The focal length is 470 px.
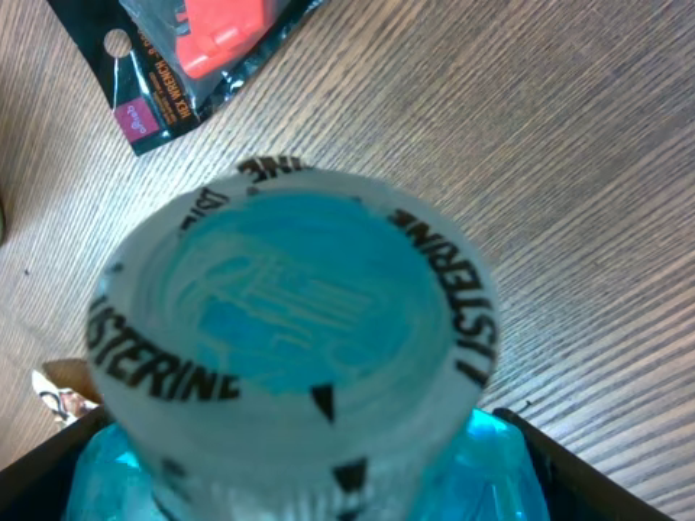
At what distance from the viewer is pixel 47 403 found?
0.284 m

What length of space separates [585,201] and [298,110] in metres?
0.105

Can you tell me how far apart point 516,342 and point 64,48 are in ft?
0.730

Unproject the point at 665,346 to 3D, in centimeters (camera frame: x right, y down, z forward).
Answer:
(11.5, 3.1, 17.9)

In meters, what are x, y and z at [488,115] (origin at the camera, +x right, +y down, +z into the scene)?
(0.047, -0.049, 0.160)

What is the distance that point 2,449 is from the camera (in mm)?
335

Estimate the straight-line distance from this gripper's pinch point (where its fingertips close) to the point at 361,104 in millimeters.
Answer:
117

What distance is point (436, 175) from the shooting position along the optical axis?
173mm

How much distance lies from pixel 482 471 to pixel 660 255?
129mm

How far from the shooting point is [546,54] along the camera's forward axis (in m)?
0.149

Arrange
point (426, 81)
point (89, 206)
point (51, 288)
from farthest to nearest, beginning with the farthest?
point (51, 288) > point (89, 206) > point (426, 81)

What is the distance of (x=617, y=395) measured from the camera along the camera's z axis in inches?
7.55

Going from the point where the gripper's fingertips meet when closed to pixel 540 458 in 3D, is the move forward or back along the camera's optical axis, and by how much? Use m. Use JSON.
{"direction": "back", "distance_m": 0.018}

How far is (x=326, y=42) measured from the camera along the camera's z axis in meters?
0.162

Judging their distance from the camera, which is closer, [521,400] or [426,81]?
[426,81]

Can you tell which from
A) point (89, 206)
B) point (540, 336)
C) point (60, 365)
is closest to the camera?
point (540, 336)

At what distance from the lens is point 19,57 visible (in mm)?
194

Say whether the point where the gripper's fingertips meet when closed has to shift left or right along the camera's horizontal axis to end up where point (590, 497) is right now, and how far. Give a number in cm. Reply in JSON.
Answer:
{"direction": "right", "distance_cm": 4.0}

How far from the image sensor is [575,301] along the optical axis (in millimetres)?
180

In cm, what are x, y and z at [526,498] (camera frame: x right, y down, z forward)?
(2.7, 3.6, 7.3)

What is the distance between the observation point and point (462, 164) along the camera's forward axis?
169 mm

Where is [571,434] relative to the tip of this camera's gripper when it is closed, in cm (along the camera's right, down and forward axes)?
(10.2, 3.9, 11.0)

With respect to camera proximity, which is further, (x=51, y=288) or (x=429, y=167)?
(x=51, y=288)

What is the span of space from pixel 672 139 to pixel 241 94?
0.145 meters

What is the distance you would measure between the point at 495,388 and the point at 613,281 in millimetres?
64

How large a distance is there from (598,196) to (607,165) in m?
0.010
